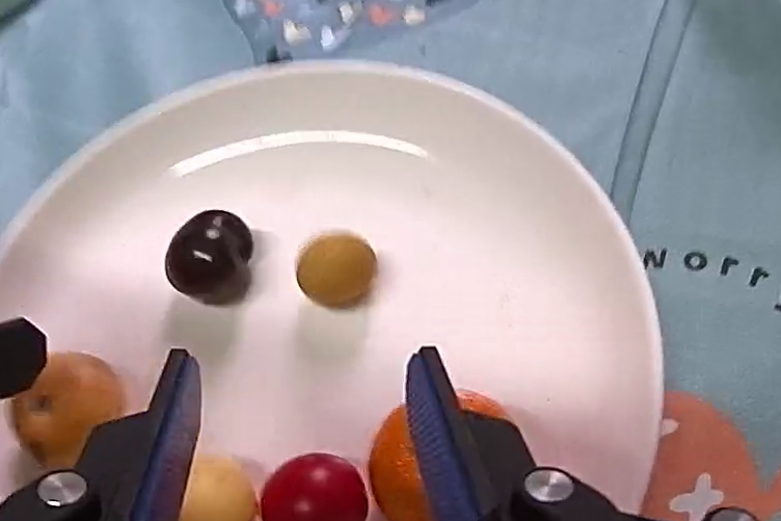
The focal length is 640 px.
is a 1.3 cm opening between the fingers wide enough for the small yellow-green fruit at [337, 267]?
no

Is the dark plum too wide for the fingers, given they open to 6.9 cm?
no

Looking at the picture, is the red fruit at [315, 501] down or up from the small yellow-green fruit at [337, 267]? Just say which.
down

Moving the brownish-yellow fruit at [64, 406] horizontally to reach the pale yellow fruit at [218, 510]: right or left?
right

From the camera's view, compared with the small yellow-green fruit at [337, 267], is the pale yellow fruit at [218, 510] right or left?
left

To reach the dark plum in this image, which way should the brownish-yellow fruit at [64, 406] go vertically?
up

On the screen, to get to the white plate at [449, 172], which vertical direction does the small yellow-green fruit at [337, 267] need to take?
up

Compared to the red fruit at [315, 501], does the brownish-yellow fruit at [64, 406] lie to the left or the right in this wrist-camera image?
left

